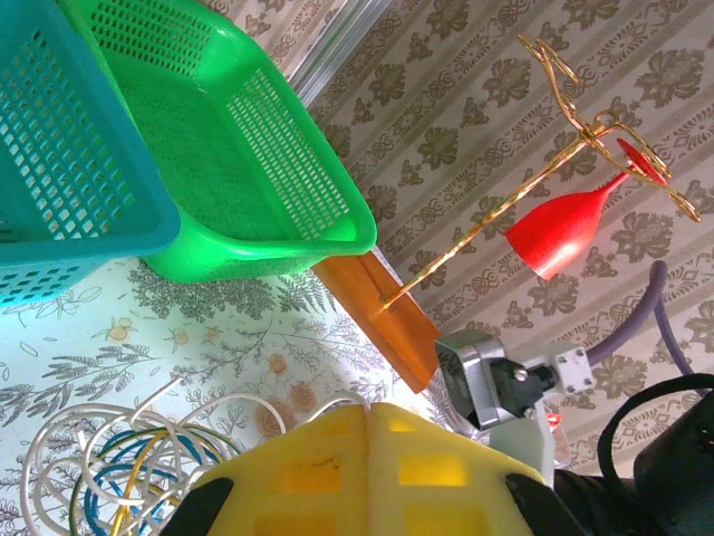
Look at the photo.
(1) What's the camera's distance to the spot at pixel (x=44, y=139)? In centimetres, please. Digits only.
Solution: 31.5
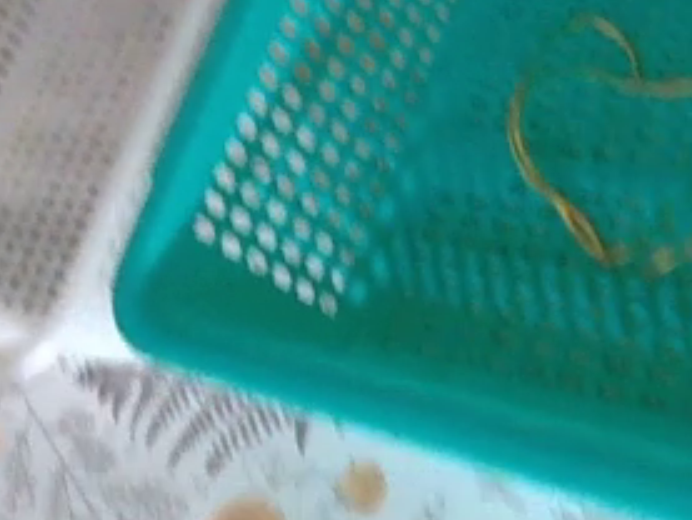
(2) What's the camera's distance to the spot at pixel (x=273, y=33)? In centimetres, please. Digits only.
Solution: 36.9
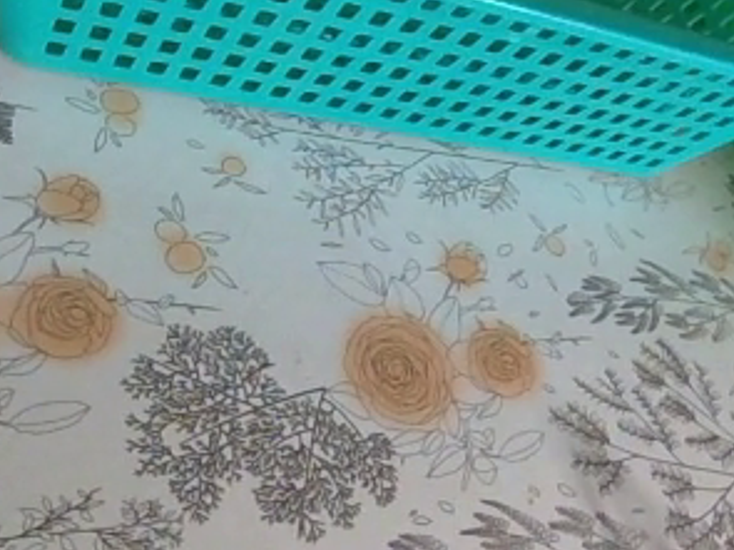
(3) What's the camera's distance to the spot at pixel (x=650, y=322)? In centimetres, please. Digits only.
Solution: 38.4
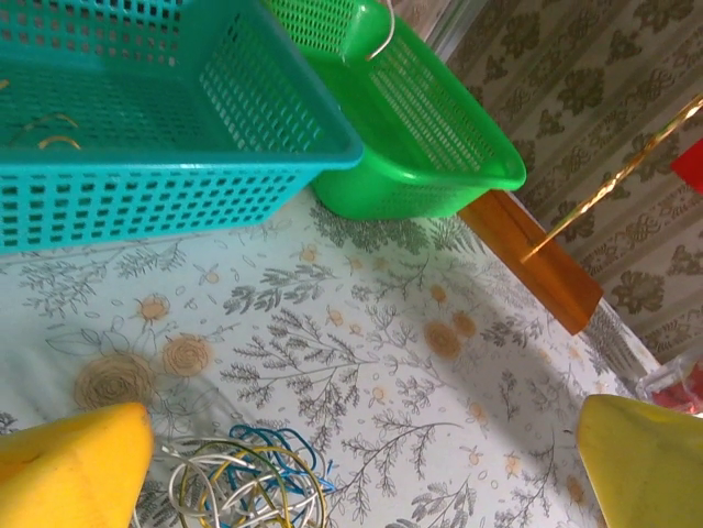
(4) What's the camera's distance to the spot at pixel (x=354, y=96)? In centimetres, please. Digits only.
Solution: 59.8
